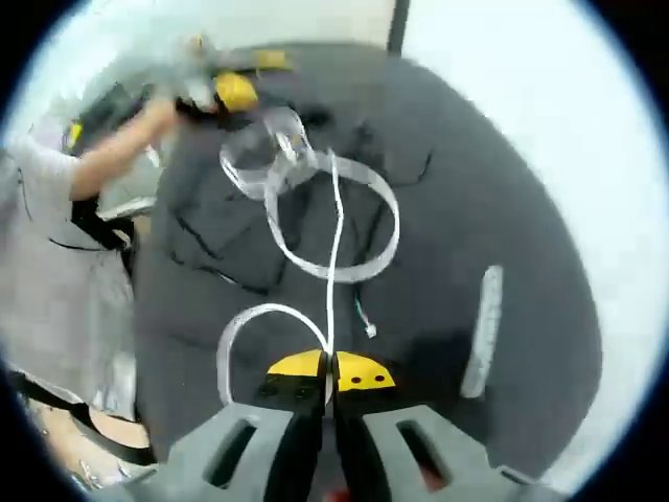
> Let me know how far beyond the grey rack strip at pixel (483, 329) the point at (323, 174) sits along the viewing direction. I need it in cm. Answer in a sentence.
The gap is 8.0 cm.
> I want to know how far the black table at pixel (439, 189) is from the camera. I need it in cm. Answer in a sentence.
That's 27.3 cm.
> Judging from the image, how far is the grey rack strip at pixel (483, 329) from the black table at pixel (439, 189), in cm? Tell me briefly.
Straight line: 19.2 cm.
> Estimate the distance that separates the point at (327, 90) and the point at (326, 289). I need it in cm. Tell me briefly.
approx 45.5 cm
> Let me check the distance from the point at (321, 372) to the point at (397, 360). I need it in cm. Tell me briefly.
approx 10.4 cm
> Now find how far the point at (343, 277) is from the point at (392, 176). I need it in cm. Tell me briefly.
Roughly 15.9 cm in a straight line.
> What distance separates the point at (321, 372) from the camera, in cm? Tell me briefly.
Roughly 9.3 cm.
